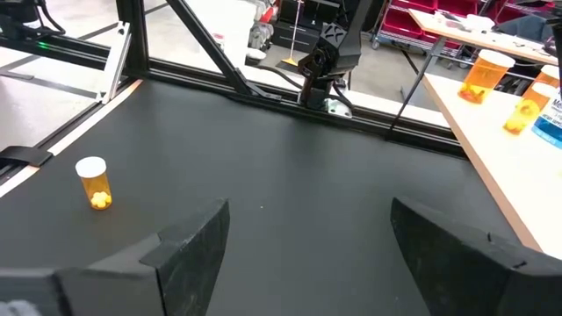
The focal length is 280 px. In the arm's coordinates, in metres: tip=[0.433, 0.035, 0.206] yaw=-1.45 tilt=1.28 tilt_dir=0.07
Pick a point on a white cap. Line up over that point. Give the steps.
White cap: at (90, 166)
Spot straight below the gripper: below the image
Error right in the image ≈ -0.194 m
Error up in the image ≈ 0.156 m
Image right, in the arm's axes = (cos(yaw), sin(yaw)) = (cos(-1.45), sin(-1.45)) = (0.121, -0.993)
Image up, in the arm's axes = (-sin(yaw), cos(yaw)) = (0.993, 0.121)
Move = error right × image right + error up × image up = -0.194 × (0.121, -0.993) + 0.156 × (0.993, 0.121) = (0.131, 0.212) m
Goal = tip + move = (0.433, 0.035) + (0.131, 0.212) = (0.564, 0.247) m
Distance to move = √(0.131² + 0.212²) = 0.249 m
Lined up already (within 0.02 m)? 0.249 ≥ 0.02, so no
